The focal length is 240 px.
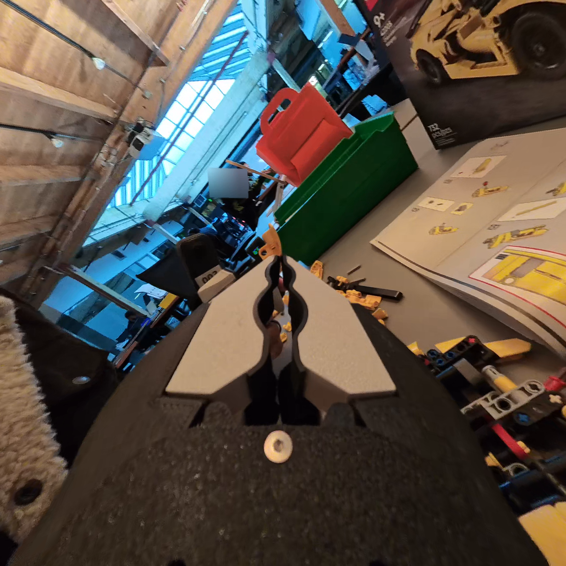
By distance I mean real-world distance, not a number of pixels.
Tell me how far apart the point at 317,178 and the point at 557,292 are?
1.759 feet

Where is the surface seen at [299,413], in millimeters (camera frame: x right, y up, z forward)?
(17, -137, 250)

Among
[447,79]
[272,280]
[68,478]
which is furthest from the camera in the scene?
[447,79]

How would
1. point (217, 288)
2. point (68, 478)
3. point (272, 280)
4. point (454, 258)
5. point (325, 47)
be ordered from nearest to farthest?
point (68, 478) < point (272, 280) < point (217, 288) < point (454, 258) < point (325, 47)

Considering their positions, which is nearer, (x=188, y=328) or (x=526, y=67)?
(x=188, y=328)

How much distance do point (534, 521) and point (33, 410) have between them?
1.014ft

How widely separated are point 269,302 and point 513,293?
0.156 meters

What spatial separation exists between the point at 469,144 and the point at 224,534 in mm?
480

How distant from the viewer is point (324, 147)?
89.0cm

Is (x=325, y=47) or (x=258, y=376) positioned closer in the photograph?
(x=258, y=376)

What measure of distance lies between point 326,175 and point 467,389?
1.794 ft

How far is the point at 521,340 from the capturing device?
150mm

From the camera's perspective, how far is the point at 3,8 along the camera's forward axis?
2.124 meters

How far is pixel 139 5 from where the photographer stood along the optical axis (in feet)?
10.385

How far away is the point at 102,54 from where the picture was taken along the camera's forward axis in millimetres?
3235

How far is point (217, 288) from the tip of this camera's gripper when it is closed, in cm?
7.6

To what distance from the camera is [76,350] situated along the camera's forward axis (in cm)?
28.4

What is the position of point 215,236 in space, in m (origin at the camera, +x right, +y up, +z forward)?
(-1.274, 0.869, 4.471)

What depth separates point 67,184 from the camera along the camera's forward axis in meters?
4.234

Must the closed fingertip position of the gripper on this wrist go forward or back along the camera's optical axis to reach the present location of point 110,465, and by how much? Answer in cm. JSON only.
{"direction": "back", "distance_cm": 10.2}

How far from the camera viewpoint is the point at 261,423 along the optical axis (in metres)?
0.279

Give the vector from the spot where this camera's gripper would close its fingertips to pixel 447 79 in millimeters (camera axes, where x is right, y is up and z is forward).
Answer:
(209, 242, 148)

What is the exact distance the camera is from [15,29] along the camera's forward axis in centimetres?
229.6

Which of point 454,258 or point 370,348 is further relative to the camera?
point 454,258

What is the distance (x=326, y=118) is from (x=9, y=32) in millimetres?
3599

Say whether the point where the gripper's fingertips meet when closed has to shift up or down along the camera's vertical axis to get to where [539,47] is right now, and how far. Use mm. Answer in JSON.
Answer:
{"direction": "up", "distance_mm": 202}

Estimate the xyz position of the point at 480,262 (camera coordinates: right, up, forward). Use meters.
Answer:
(0.157, 0.016, 0.190)
